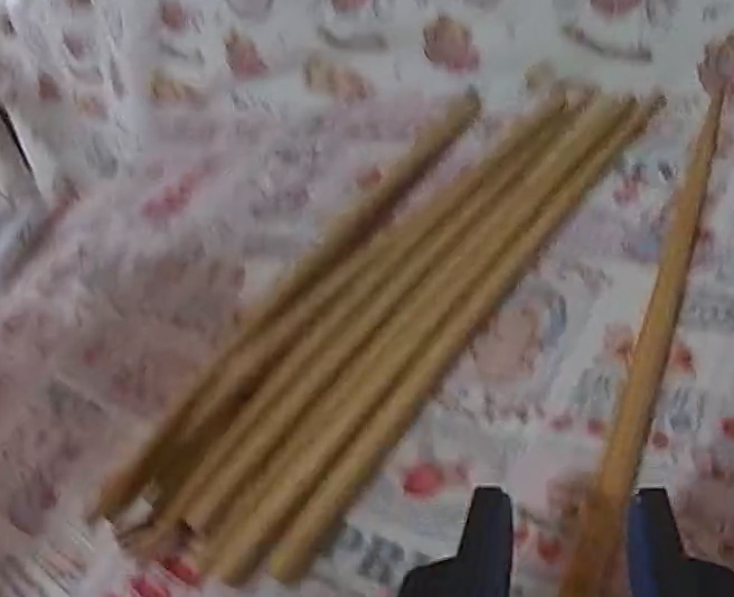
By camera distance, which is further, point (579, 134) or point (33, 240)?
point (33, 240)

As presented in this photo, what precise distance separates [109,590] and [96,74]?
40.6cm

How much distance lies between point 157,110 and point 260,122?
0.10 m

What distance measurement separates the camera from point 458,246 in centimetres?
23.1

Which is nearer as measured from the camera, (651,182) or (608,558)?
(608,558)

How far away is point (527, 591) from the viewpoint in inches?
5.35

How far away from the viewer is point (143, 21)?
0.40 m

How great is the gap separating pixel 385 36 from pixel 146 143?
0.22 metres

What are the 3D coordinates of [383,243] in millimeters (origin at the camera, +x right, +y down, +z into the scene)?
(6, -20, 252)

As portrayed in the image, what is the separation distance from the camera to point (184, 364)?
247 mm

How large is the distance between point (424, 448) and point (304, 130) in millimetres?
233

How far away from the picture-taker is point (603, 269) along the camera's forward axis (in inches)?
7.89

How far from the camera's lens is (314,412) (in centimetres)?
19.9

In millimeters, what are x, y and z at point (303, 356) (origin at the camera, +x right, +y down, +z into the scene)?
(-20, 18, 216)

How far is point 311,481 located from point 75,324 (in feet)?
0.61

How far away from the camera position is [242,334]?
0.770 feet

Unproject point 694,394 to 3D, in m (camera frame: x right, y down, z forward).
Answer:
(0.081, 0.024, 0.155)

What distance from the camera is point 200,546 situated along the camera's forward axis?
0.18 meters

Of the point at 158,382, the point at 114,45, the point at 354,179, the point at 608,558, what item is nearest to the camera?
the point at 608,558

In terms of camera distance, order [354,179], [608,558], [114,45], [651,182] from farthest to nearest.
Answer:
[114,45] → [354,179] → [651,182] → [608,558]

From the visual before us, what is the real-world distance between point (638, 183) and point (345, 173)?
5.29 inches

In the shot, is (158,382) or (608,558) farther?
(158,382)

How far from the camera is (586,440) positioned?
0.16 metres
